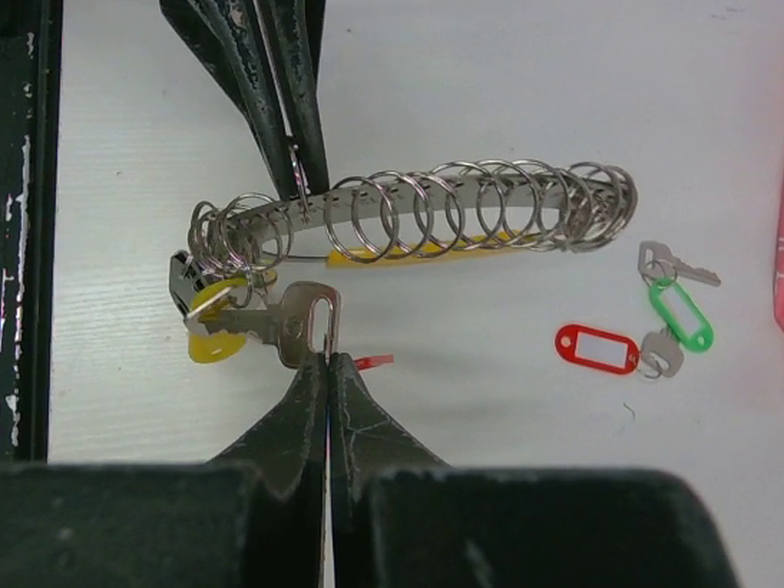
The side of the image the red tag near <373, 362> must move toward to reach the red-tagged key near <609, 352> is the right.
Horizontal move in the image needed to bring the green tag near <670, 299> to the red tag near <373, 362>: left.
